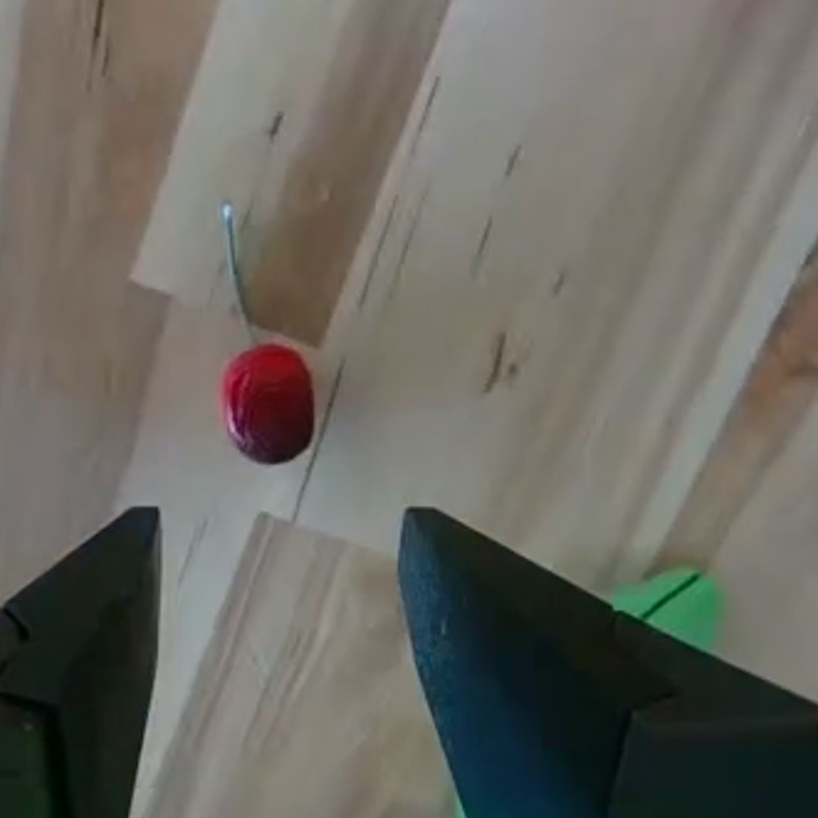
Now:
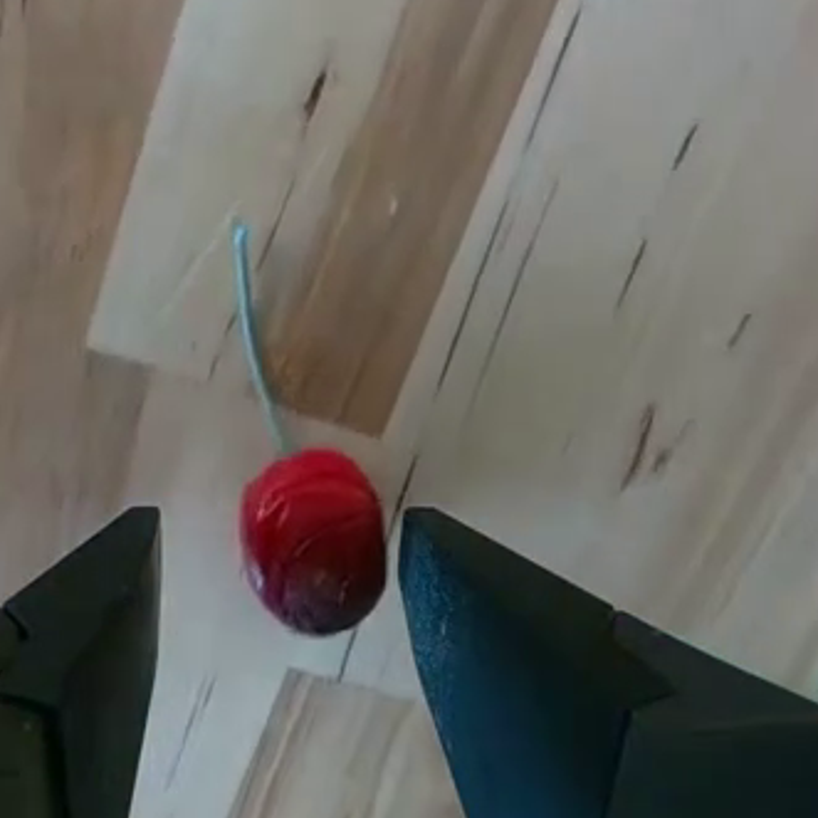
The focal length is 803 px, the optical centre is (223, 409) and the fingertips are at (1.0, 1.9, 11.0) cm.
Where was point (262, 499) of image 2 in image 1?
[237, 375]
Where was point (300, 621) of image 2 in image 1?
[258, 453]
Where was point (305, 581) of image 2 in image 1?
[261, 425]
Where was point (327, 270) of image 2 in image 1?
[283, 236]
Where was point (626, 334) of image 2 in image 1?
[481, 285]
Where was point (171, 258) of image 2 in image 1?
[186, 225]
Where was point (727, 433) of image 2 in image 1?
[557, 354]
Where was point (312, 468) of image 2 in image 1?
[272, 359]
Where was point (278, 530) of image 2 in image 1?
[248, 398]
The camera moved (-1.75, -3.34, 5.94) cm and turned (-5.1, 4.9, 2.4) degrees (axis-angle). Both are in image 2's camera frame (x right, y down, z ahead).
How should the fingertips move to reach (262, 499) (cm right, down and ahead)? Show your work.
In image 1: (237, 375)
Lens distortion: small
Corrected for the turn = (237, 375) rotated by (5.1, -4.9, -2.4) degrees = (165, 304)
Parallax in y = 304 − 499 = -195 px
Pixels from centre = 304 − 409 = -105 px
Depth = (focal length × move down − pixels from centre × move ahead) ÷ parallax = (803 × (-3.34) − (-105) × 5.94) ÷ (-195) = (-2682.02 − (-623.7)) ÷ (-195) = -2058.32 ÷ (-195) = 10.6 cm
Right of the camera = (x − centre x) × depth ÷ focal length = (262 − 223) × 10.6 ÷ 803 = 0.5 cm
Down from the camera = (y − centre y) × depth ÷ focal length = (499 − 409) × 10.6 ÷ 803 = 1.2 cm
Offset = (right, down, depth) − fingertips = (0.5, 1.2, 10.6) − (1.0, 1.9, 11.0) = (-0.5, -0.7, -0.4) cm
Between the fingers? yes
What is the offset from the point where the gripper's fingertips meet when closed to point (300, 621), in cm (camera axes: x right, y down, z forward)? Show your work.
In image 1: (258, 453)
Lens distortion: small
Corrected for the turn = (258, 453) rotated by (5.1, -4.9, -2.4) degrees = (190, 381)
Parallax in y = 381 − 621 = -240 px
Pixels from centre = 381 − 409 = -28 px
Depth = (focal length × move down − pixels from centre × move ahead) ÷ parallax = (803 × (-3.34) − (-28) × 5.94) ÷ (-240) = (-2682.02 − (-166.32)) ÷ (-240) = -2515.7 ÷ (-240) = 10.5 cm
Right of the camera = (x − centre x) × depth ÷ focal length = (300 − 223) × 10.5 ÷ 803 = 1.0 cm
Down from the camera = (y − centre y) × depth ÷ focal length = (621 − 409) × 10.5 ÷ 803 = 2.8 cm
Offset = (right, down, depth) − fingertips = (1.0, 2.8, 10.5) − (1.0, 1.9, 11.0) = (0.0, 0.9, -0.5) cm
Between the fingers? yes
